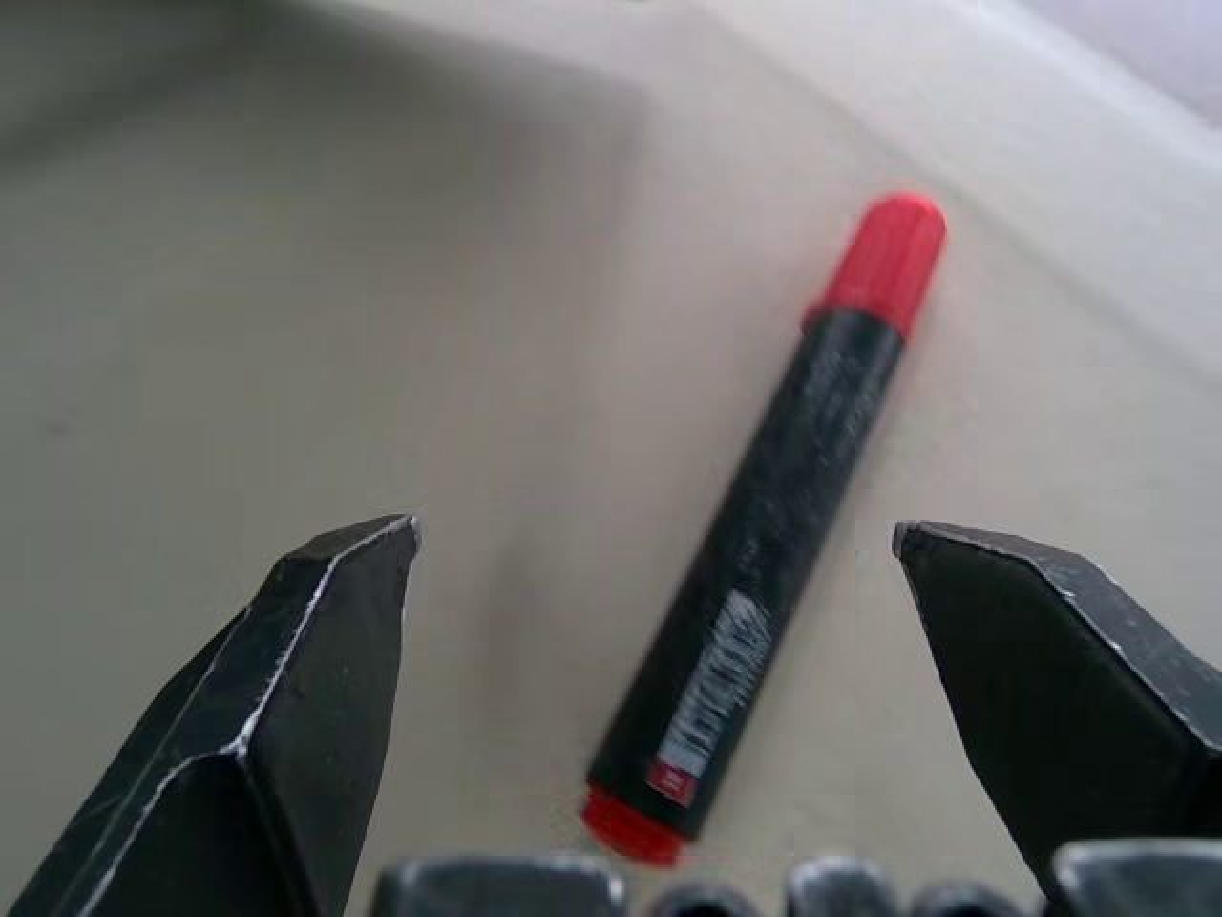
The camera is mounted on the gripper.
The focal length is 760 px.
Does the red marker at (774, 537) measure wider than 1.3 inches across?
No.
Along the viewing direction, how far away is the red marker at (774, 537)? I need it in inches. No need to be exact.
5
